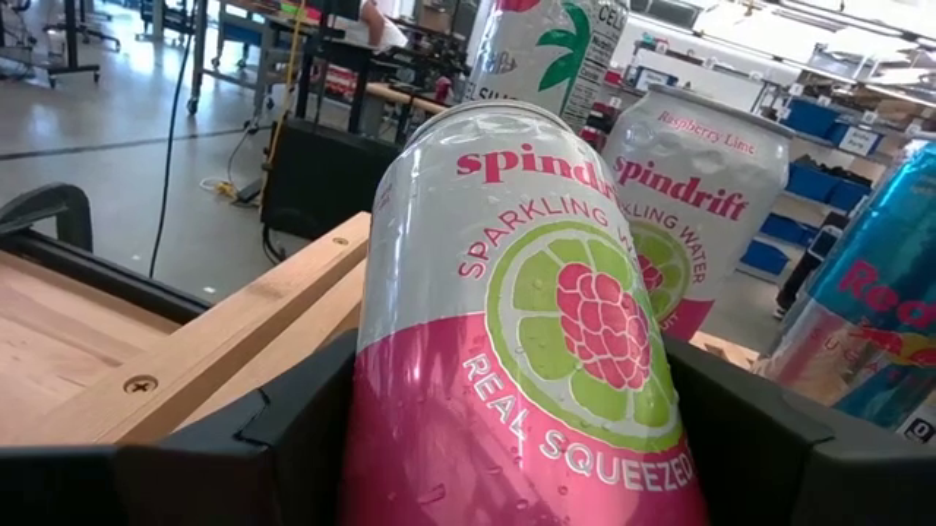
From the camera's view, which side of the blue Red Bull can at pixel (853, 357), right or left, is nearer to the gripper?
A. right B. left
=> B
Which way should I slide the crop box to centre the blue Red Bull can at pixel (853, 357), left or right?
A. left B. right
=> B
